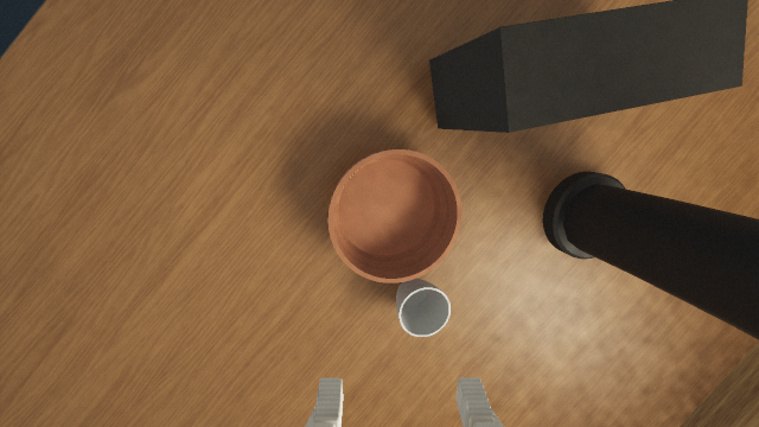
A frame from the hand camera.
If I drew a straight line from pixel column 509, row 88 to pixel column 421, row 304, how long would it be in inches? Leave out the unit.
9.2

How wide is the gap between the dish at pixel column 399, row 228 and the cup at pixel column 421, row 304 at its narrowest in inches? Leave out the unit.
0.4

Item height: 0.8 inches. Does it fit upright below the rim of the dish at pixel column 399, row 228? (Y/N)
Y

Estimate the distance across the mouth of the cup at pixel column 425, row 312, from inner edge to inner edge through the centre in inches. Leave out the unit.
1.8

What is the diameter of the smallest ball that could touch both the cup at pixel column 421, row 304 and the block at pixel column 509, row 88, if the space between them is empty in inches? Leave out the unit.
5.4

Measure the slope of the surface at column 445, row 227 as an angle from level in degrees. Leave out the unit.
79

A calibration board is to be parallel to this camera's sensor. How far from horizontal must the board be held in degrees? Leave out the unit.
18

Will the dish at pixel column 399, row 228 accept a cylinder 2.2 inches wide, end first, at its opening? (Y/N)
Y

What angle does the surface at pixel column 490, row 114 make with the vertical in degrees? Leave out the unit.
0

